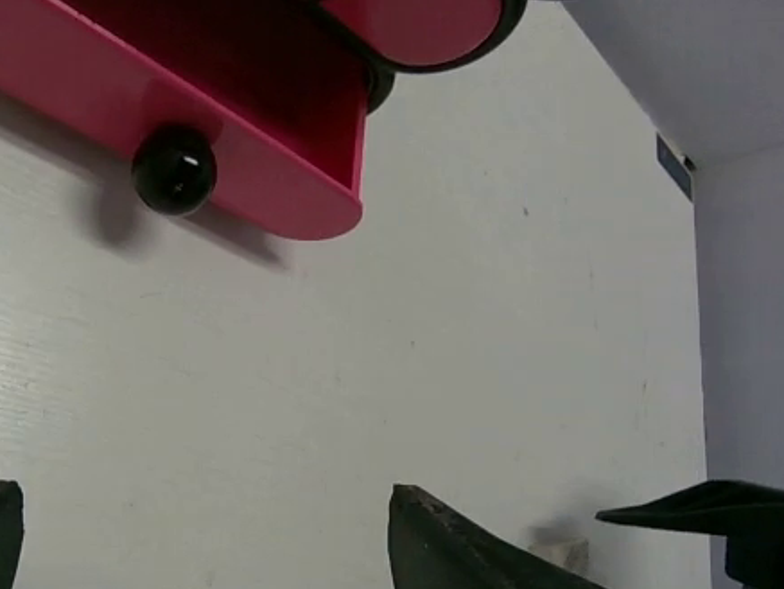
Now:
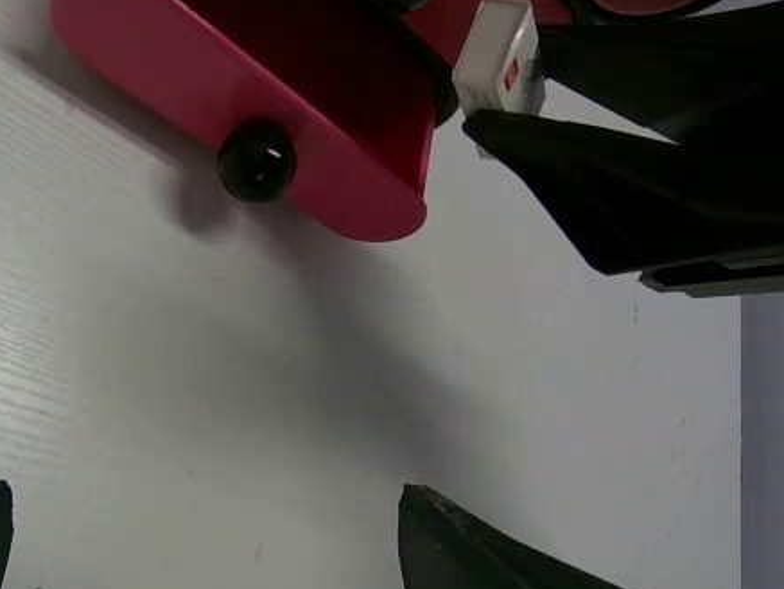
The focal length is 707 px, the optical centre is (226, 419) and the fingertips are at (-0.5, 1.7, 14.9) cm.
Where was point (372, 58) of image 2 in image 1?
[296, 44]
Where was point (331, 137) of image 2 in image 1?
[251, 138]
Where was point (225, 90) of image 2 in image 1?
[133, 97]
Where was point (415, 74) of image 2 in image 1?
[340, 60]
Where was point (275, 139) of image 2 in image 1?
[191, 144]
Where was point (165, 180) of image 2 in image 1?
[80, 195]
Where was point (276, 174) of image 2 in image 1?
[195, 183]
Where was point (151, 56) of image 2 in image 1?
[46, 66]
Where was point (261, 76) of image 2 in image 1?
[169, 80]
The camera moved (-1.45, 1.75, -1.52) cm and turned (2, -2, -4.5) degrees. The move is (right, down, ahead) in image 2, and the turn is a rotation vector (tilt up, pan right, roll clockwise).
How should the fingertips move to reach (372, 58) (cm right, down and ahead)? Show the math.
Match in image 1: (296, 44)
Lens distortion: small
Without the rotation = (296, 44) rotated by (-2, 2, 4.5) degrees = (347, 81)
Parallax in x = 347 - 372 = -25 px
Pixels from centre = 347 - 226 = 121 px
Depth = (focal length * move right - pixels from centre * move ahead) / parallax = (707 * (-1.45) - 121 * (-1.52)) / (-25) = (-1025.15 - (-183.92)) / (-25) = -841.23 / (-25) = 33.6 cm
Right of the camera: about 7.0 cm
Down from the camera: about -17.4 cm
From the fingertips = (right, down, depth) - fingertips = (7.0, -17.4, 33.6) - (-0.5, 1.7, 14.9) = (7.5, -19.1, 18.7) cm
Would the fingertips close on that exact spot? no
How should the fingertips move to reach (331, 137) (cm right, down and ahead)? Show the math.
Match in image 1: (251, 138)
Lens distortion: small
Without the rotation = (251, 138) rotated by (-2, 2, 4.5) degrees = (296, 169)
Parallax in x = 296 - 331 = -35 px
Pixels from centre = 296 - 226 = 70 px
Depth = (focal length * move right - pixels from centre * move ahead) / parallax = (707 * (-1.45) - 70 * (-1.52)) / (-35) = (-1025.15 - (-106.4)) / (-35) = -918.75 / (-35) = 26.2 cm
Right of the camera = (x - centre x) * depth / focal length = (331 - 226) * 26.2 / 707 = 3.9 cm
Down from the camera = (y - centre y) * depth / focal length = (137 - 419) * 26.2 / 707 = -10.5 cm
From the fingertips = (right, down, depth) - fingertips = (3.9, -10.5, 26.2) - (-0.5, 1.7, 14.9) = (4.4, -12.2, 11.3) cm
Would the fingertips close on that exact spot? no
